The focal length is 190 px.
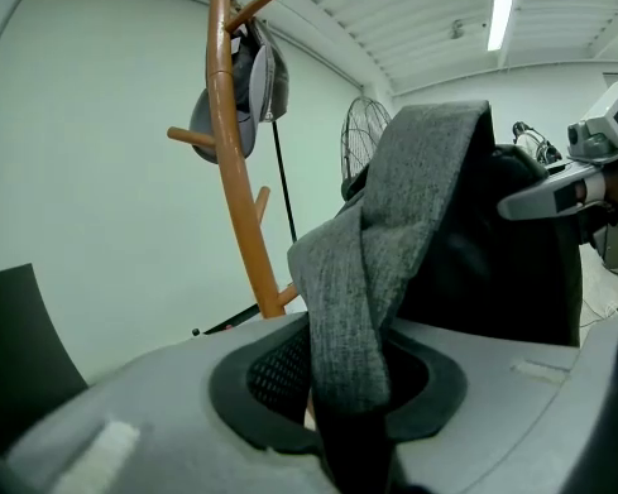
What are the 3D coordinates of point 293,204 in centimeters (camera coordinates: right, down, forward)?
(-11.5, -31.3, 137.5)

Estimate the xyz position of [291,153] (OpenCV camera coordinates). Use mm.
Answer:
(-145, -700, 1330)

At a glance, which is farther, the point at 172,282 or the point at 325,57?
the point at 325,57

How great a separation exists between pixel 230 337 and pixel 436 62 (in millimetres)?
3799

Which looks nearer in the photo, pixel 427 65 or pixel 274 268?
pixel 274 268

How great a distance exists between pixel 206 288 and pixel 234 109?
0.969 meters

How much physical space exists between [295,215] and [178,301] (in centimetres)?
91.1

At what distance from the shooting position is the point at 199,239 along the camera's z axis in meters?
0.919

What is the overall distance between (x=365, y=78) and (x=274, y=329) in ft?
10.282

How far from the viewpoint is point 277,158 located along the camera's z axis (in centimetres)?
124.1

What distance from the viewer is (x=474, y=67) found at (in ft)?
4.928

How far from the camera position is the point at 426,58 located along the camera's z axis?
166.5 centimetres

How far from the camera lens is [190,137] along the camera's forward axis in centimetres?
20.8

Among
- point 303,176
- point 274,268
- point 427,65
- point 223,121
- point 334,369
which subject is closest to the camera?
point 334,369

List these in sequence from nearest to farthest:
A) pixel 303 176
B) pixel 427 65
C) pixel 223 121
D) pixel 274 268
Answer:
pixel 223 121, pixel 274 268, pixel 303 176, pixel 427 65

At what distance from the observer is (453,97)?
6.537 feet

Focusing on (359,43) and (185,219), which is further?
(359,43)

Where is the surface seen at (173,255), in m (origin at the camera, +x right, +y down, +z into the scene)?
(-0.647, 0.058, 0.835)

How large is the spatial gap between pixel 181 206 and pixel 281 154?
2.496 ft

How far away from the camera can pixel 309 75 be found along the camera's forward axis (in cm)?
140.5

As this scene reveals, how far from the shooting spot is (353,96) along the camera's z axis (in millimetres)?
1992

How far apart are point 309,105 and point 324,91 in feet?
1.301

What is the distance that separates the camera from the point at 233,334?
0.090 m
